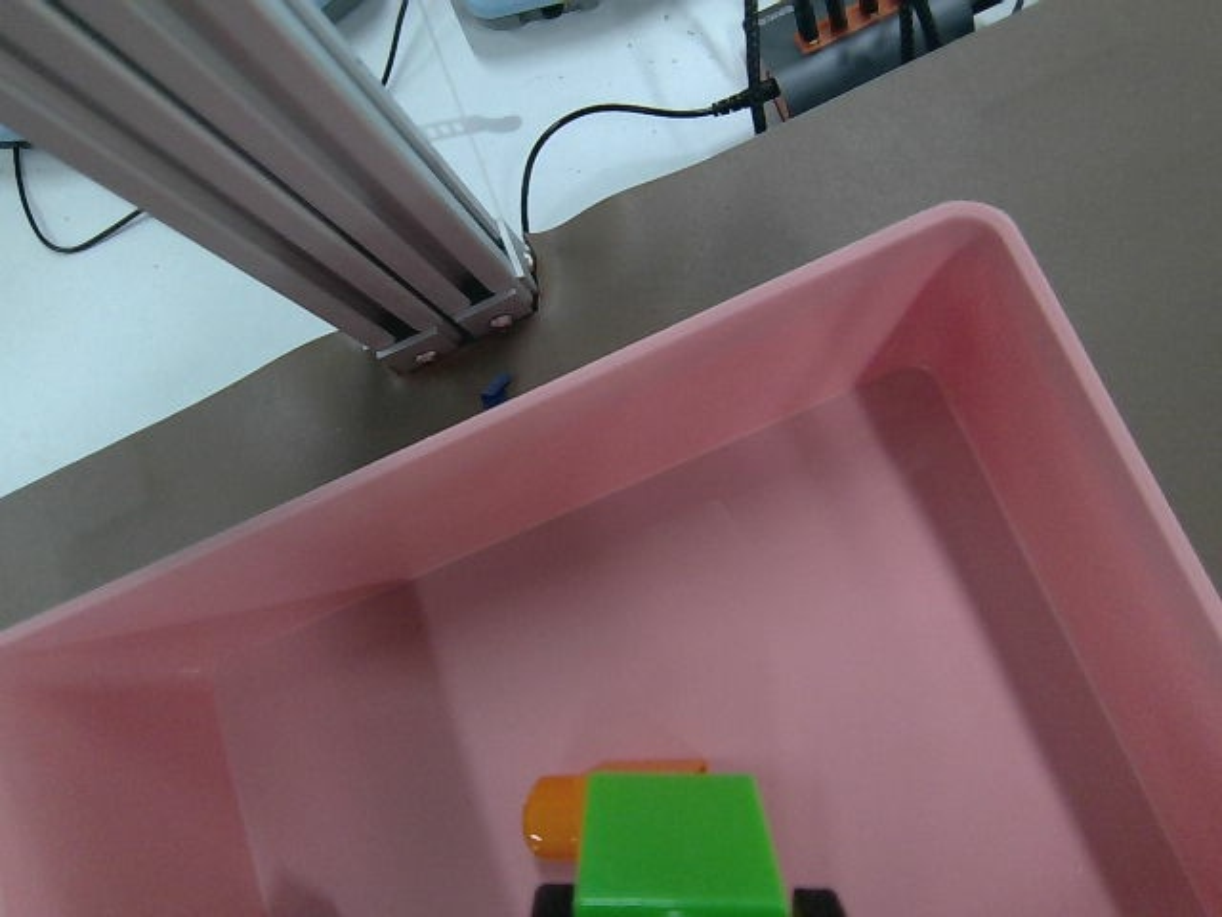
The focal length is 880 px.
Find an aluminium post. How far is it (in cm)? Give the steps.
Pixel: (289, 174)
Opposite edges: (209, 249), (341, 36)
Size in the image = √((341 - 209)² + (249 - 36)²) = 251 px
Actual size ≈ 6.8 cm
Distance = focal length × actual size / size in the image = 880 × 6.8 / 251 = 23.8 cm
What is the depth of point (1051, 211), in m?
0.311
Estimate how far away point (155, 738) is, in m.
0.318
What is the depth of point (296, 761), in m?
0.338
